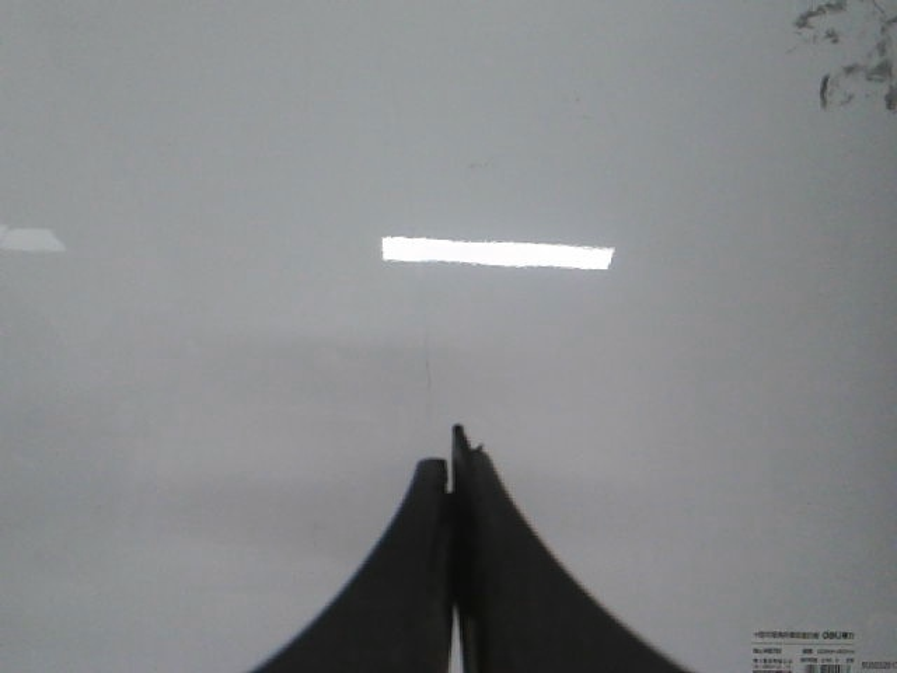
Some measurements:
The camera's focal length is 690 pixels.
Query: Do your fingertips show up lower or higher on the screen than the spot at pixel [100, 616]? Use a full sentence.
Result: In the image, the fingertips appear higher than the spot at pixel [100, 616].
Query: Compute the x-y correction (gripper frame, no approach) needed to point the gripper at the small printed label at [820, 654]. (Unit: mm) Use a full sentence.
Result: The gripper should go 161 millimeters to the right and 174 millimeters down.
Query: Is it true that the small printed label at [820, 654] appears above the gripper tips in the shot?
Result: No.
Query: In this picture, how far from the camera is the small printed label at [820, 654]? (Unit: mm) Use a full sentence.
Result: The picture puts the small printed label at [820, 654] at a depth of 305 millimeters.
